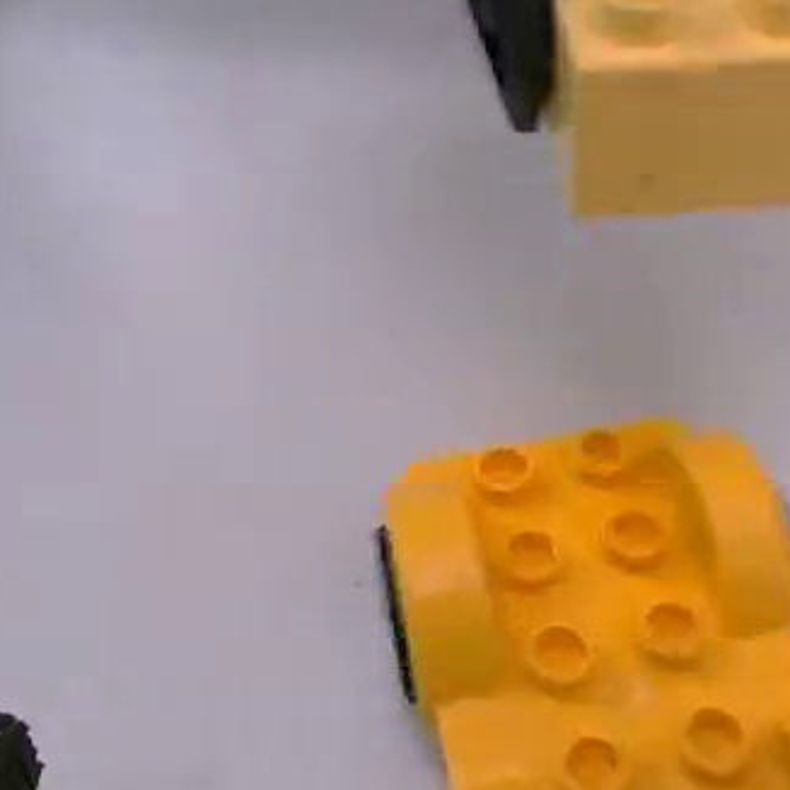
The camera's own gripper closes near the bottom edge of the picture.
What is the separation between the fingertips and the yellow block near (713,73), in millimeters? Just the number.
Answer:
74
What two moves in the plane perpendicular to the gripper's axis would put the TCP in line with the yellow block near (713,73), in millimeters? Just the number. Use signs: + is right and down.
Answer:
(23, -62)
